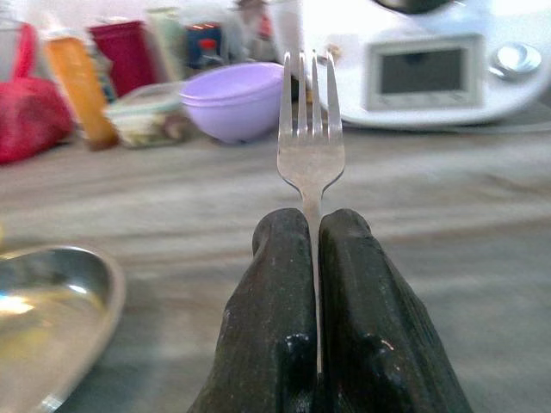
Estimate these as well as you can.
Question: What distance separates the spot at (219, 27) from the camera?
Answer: 627 mm

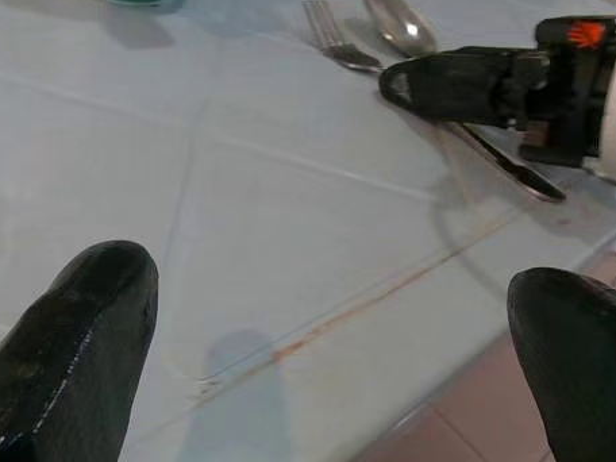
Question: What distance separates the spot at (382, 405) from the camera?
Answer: 145 mm

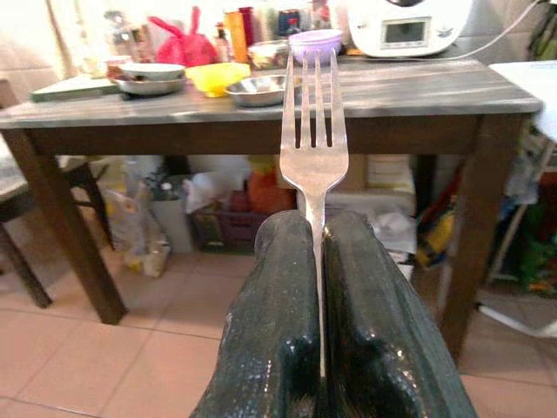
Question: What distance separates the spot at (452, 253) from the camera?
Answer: 739 mm

